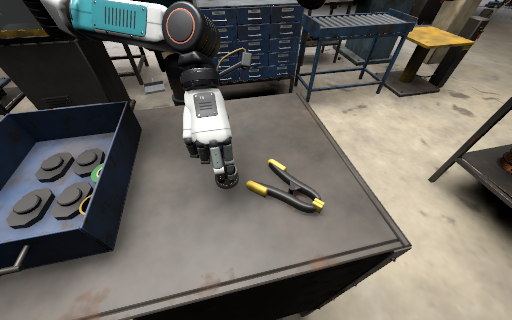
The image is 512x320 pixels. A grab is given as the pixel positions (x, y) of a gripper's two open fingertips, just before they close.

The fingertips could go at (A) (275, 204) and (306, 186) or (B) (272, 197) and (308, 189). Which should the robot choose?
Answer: A

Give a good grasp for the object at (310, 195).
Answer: [[256, 205], [273, 181]]

